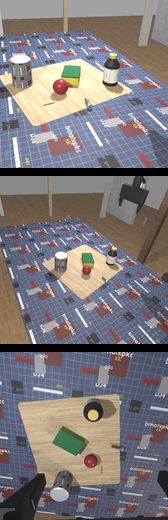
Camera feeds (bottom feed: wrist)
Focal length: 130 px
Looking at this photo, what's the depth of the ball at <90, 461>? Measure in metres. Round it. 0.50 metres.
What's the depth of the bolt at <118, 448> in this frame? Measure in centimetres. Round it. 51 centimetres.
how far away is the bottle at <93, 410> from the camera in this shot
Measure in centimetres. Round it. 35 centimetres.
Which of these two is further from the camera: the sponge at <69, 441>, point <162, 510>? Point <162, 510>.
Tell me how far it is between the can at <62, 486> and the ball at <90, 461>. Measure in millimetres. 148 millimetres.
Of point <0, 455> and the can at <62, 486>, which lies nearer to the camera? The can at <62, 486>.
